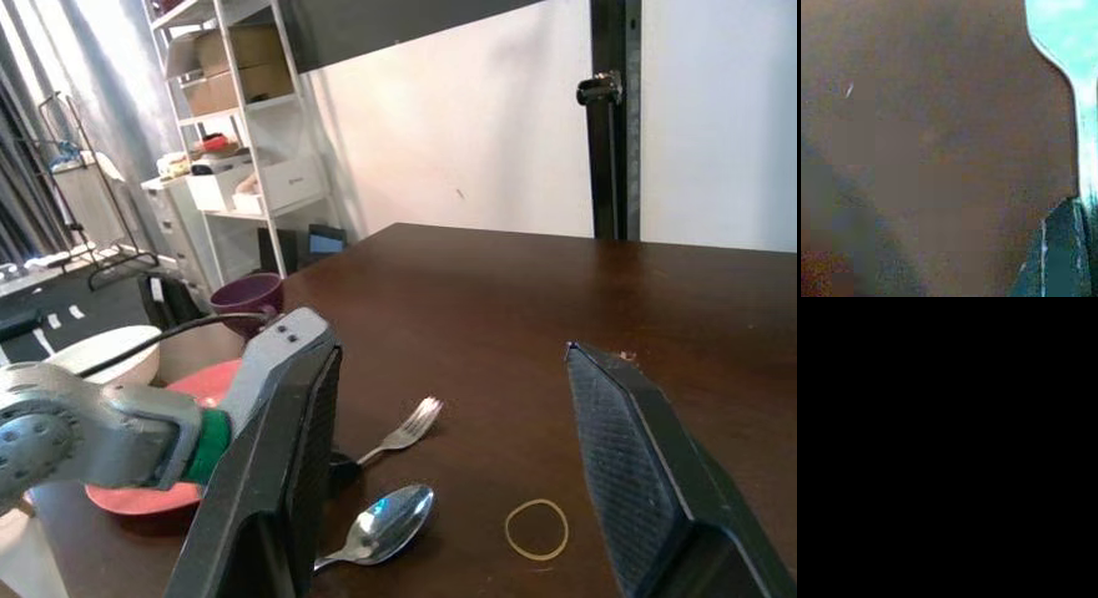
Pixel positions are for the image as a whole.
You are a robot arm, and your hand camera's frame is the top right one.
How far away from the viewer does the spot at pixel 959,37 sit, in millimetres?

~119 millimetres

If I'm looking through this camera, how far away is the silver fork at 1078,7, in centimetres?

~10.6 centimetres

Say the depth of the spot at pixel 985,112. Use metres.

~0.115 metres

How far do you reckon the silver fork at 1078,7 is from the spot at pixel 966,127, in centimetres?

~3.4 centimetres

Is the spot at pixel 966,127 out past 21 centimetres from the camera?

no

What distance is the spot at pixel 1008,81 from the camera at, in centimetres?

~11.3 centimetres

